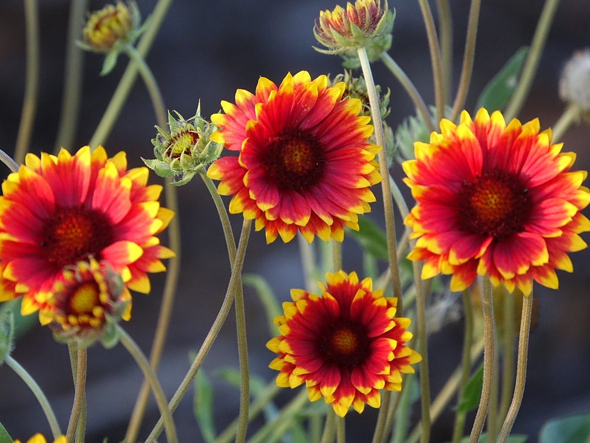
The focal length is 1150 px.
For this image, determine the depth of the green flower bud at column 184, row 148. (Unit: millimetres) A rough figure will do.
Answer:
409
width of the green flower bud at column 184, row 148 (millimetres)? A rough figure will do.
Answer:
27
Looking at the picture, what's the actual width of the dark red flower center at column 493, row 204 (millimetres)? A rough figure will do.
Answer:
25
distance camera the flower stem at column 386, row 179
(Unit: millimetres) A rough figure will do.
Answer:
429
